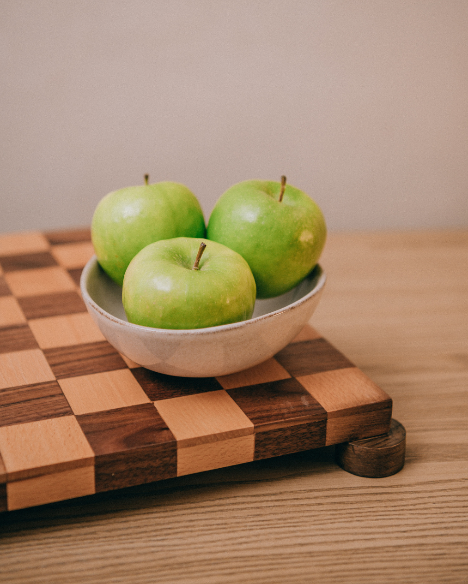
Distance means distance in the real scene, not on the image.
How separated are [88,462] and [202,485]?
4.1 inches

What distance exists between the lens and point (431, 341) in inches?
26.3

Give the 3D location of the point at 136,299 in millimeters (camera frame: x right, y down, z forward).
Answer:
(-74, 5, 427)

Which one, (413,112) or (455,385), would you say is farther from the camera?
(413,112)

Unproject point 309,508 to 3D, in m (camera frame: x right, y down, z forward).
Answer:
(0.06, 0.16, 0.41)

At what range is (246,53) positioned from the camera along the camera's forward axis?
47.2 inches

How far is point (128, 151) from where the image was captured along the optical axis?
1256 millimetres

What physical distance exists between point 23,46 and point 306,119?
0.61 m

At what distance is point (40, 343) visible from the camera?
1.74ft

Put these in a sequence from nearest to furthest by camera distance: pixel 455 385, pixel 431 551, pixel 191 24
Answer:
pixel 431 551
pixel 455 385
pixel 191 24

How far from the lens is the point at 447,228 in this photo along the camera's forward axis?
1.37 meters

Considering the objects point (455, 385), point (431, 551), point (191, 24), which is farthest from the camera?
point (191, 24)

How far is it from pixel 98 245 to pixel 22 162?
802mm

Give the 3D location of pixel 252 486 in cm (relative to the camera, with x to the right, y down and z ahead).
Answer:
(1, 15, 43)

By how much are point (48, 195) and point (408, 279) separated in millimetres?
804

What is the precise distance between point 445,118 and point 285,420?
3.67 feet

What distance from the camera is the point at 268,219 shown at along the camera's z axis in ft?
1.61

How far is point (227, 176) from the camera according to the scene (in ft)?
4.23

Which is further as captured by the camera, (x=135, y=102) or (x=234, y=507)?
(x=135, y=102)

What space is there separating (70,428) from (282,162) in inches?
39.3

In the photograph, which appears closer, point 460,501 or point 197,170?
point 460,501

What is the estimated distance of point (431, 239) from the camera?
103cm

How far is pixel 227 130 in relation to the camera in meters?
1.25
